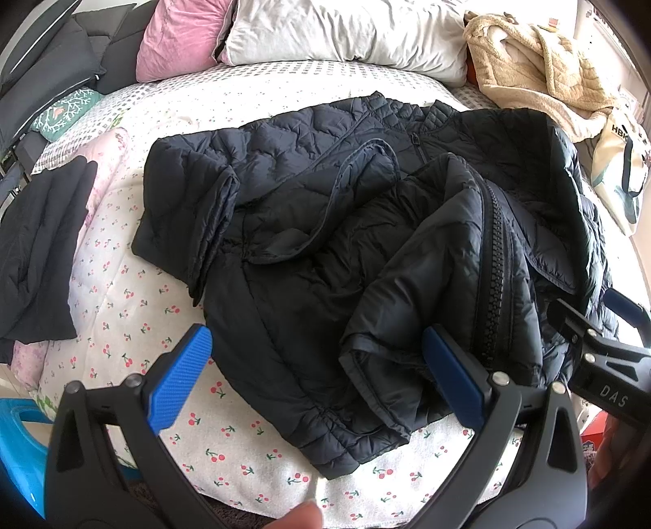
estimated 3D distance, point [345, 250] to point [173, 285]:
20.1 cm
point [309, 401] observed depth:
16.3 cm
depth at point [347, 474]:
16.7 cm
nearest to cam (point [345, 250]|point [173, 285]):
point [345, 250]
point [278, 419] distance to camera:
15.8 cm
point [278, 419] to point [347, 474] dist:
9.9 cm
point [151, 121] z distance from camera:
43.2 cm
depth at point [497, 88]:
44.1 cm
